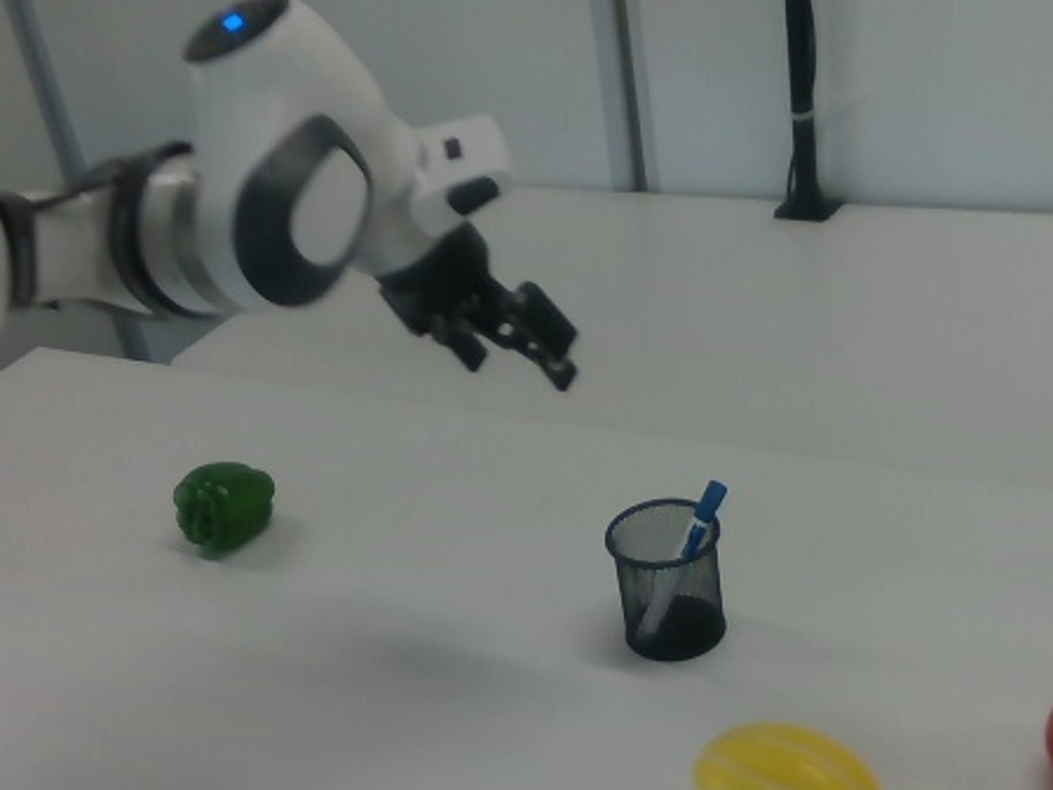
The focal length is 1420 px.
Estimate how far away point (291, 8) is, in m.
0.80
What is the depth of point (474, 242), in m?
0.95
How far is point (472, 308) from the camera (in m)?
0.98
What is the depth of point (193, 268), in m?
0.80
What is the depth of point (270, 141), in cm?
79.1
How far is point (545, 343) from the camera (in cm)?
97.0
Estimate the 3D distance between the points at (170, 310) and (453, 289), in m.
0.19
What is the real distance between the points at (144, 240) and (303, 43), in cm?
14.4
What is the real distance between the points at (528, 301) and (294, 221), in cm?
20.9
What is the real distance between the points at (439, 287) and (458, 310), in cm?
5.2
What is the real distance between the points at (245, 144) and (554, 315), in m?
0.26
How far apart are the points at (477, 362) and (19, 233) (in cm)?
38.6
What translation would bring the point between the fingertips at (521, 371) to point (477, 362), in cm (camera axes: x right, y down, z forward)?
-3.5, -0.9, 2.3
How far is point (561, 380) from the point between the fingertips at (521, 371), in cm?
5.1
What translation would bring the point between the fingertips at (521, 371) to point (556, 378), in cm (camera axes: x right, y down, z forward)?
2.8, 0.9, -4.4
